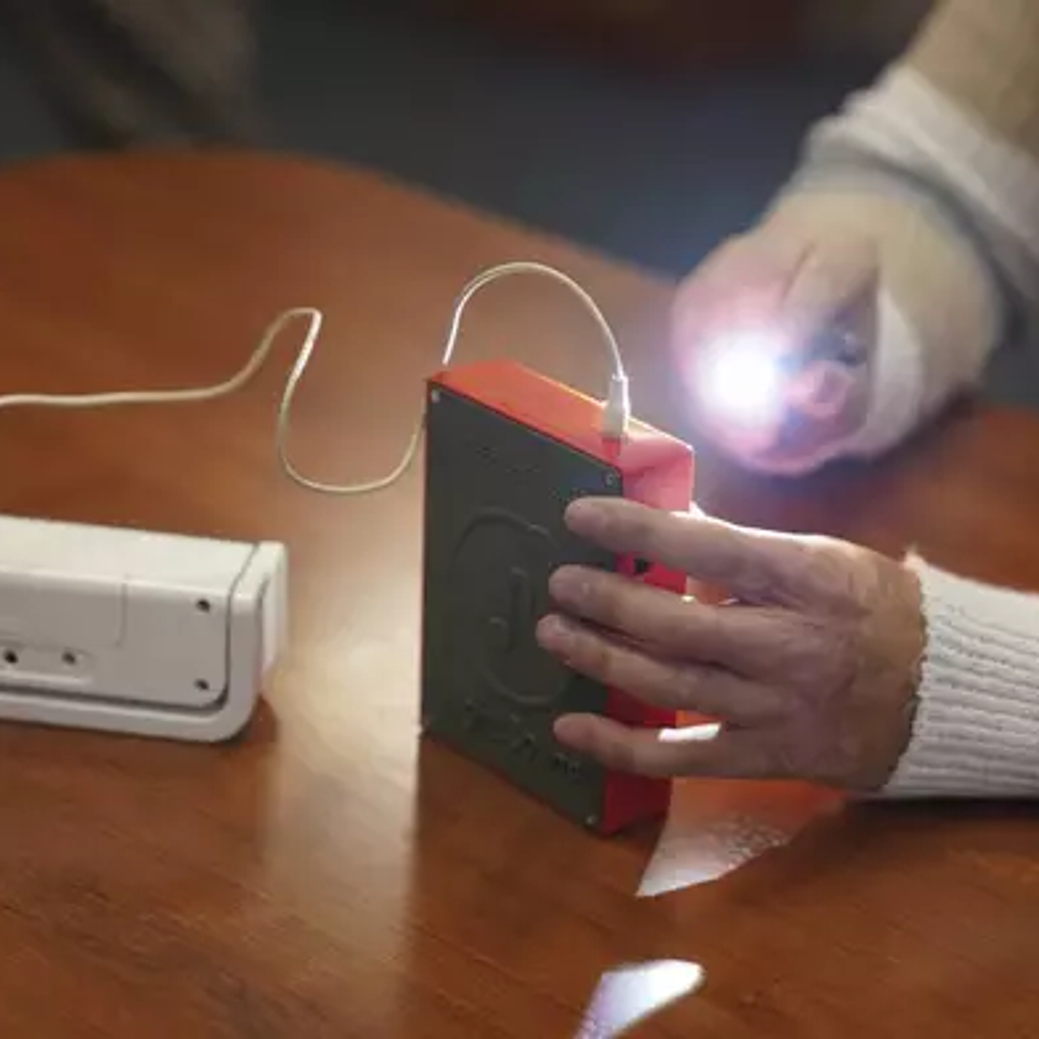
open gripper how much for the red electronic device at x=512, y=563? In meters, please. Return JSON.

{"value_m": 0.1}

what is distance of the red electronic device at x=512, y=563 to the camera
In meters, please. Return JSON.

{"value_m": 1.4}

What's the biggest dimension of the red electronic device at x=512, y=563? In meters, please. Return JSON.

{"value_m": 0.2}

